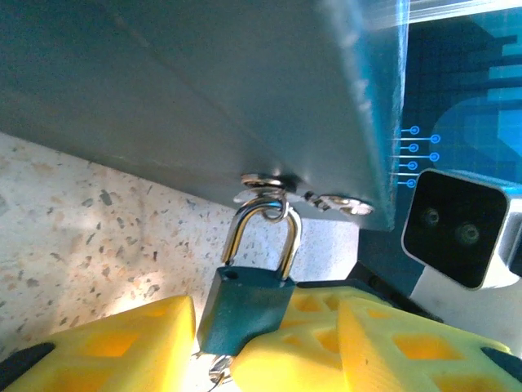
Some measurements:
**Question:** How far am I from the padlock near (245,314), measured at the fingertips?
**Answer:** approx. 6mm

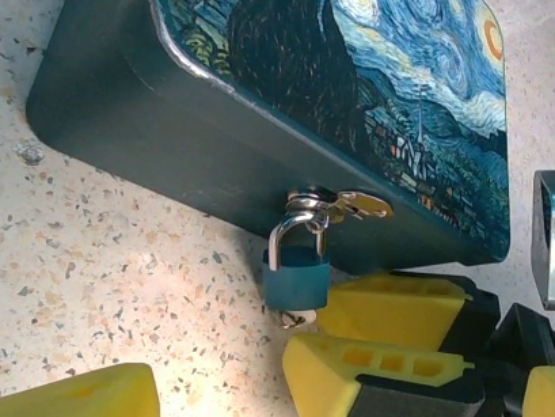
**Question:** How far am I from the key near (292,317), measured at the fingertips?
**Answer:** approx. 112mm

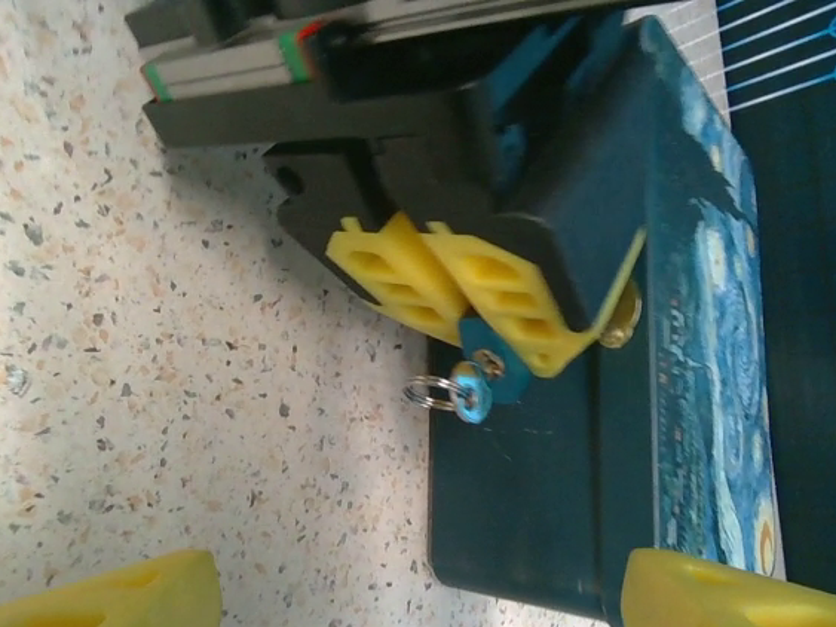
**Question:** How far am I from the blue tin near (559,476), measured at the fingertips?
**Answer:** approx. 76mm

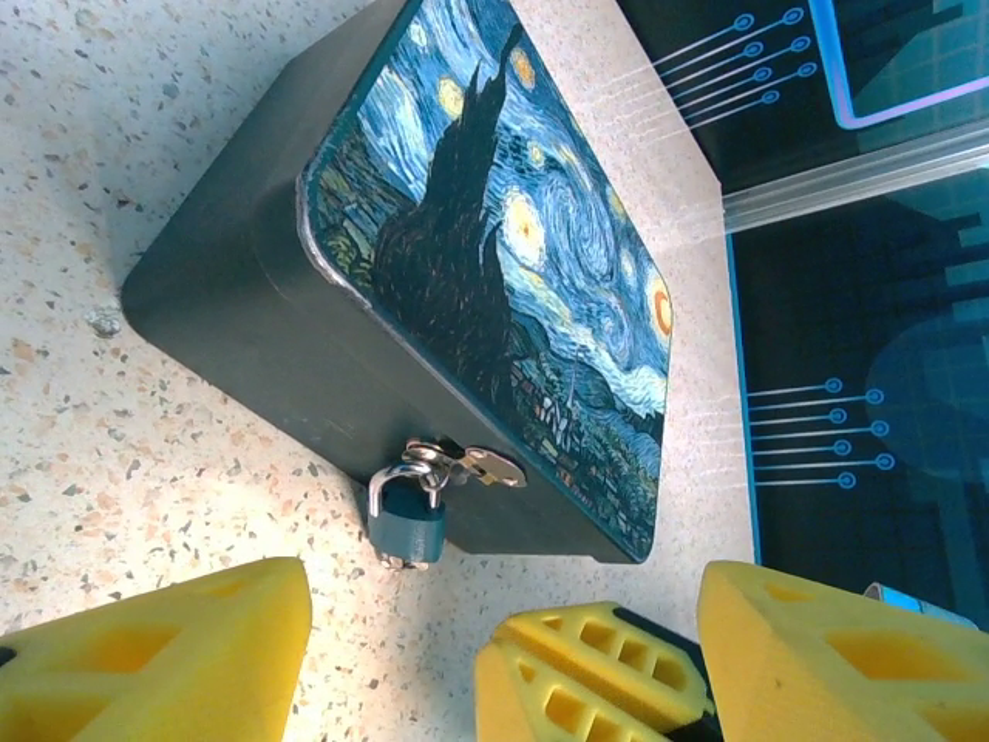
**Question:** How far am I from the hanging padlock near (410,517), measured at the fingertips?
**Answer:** approx. 93mm

